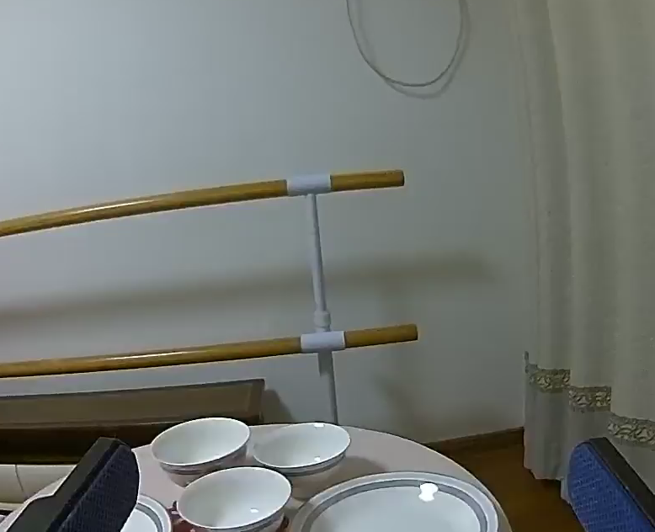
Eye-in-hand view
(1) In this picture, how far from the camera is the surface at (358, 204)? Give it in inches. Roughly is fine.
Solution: 67in.
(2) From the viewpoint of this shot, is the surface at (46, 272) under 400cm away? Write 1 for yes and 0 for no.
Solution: 1
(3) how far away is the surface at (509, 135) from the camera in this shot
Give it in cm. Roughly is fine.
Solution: 170cm.
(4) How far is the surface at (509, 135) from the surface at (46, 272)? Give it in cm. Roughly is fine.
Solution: 170cm.
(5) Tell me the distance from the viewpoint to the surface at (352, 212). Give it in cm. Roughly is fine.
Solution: 171cm.
